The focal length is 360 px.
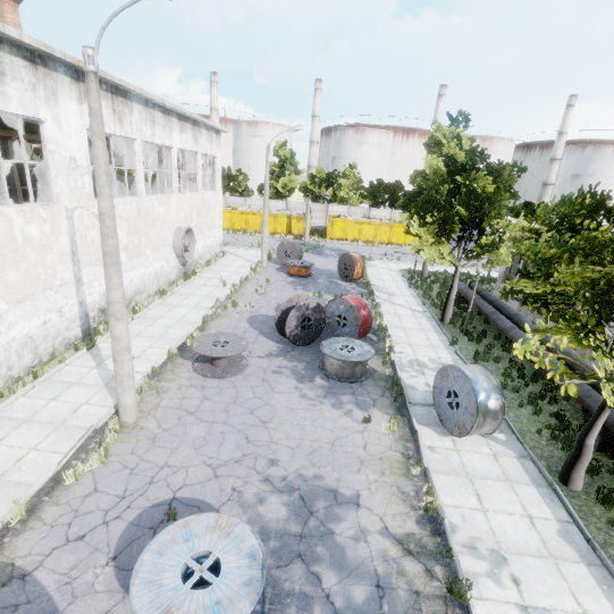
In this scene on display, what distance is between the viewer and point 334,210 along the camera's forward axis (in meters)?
50.8

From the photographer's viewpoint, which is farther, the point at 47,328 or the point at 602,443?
the point at 47,328

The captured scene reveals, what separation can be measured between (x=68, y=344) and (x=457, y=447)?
14.1 meters

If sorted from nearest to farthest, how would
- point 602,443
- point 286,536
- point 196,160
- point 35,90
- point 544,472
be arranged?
point 286,536 → point 544,472 → point 602,443 → point 35,90 → point 196,160

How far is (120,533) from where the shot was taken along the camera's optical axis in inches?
277

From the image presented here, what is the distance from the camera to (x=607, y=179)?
7355 cm

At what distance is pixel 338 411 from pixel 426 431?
105 inches

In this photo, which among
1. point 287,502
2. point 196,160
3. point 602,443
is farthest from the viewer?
point 196,160

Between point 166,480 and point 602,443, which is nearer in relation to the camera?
point 166,480

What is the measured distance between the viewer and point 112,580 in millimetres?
6216

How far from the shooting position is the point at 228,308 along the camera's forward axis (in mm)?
19447

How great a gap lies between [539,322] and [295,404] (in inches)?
280

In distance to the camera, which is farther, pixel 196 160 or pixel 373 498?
pixel 196 160

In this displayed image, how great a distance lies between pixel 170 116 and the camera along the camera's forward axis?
66.5 feet

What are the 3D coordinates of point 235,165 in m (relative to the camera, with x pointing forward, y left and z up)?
(80.06, 15.79, 31.13)

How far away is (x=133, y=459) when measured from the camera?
8.88 meters

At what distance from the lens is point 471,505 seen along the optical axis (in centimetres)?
844

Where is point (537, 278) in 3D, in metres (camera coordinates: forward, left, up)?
(8.22, -5.13, 0.63)

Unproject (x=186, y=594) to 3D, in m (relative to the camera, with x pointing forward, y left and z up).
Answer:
(5.33, 1.81, -4.31)

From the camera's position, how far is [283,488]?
27.7ft

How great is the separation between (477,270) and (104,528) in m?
17.0

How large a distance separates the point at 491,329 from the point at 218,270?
18401 mm

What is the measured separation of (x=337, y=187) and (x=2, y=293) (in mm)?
46517
